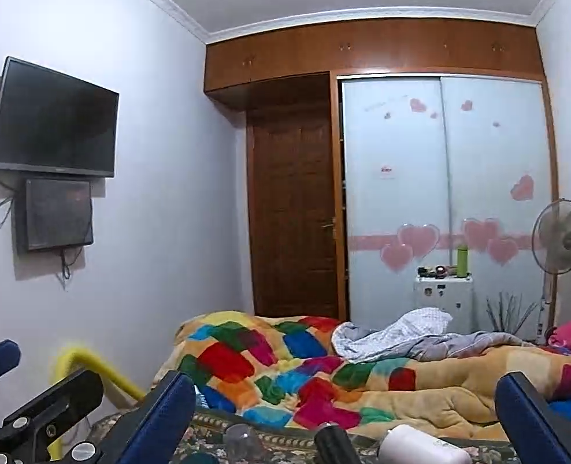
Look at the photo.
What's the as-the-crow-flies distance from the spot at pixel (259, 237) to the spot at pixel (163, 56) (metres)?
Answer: 1.75
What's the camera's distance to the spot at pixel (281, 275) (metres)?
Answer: 3.13
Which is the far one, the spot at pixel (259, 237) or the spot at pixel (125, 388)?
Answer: spot at pixel (259, 237)
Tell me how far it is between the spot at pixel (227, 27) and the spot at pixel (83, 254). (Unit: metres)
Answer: 2.00
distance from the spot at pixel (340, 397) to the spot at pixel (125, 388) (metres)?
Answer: 1.16
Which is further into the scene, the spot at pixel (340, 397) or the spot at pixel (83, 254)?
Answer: spot at pixel (83, 254)
